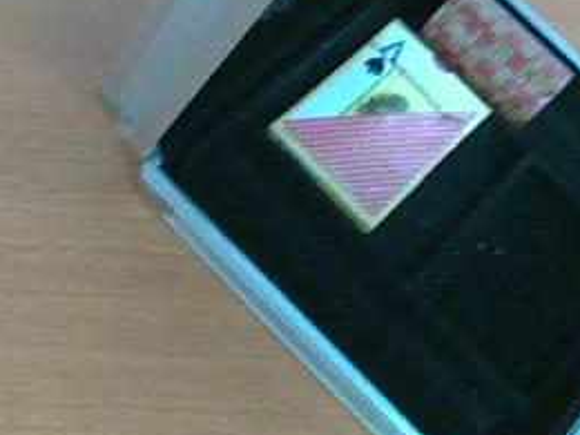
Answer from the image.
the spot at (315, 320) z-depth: 36.5 cm
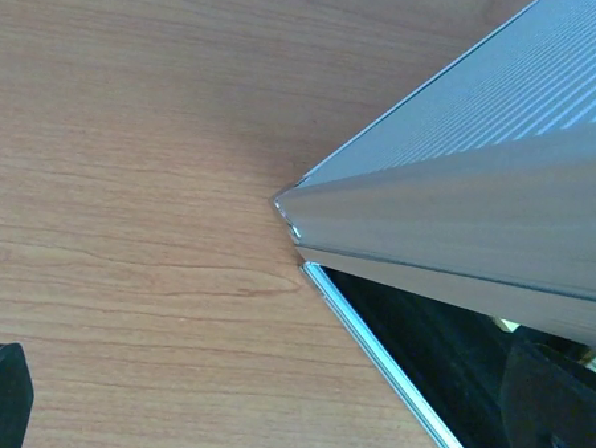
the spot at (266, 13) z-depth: 28.7 cm
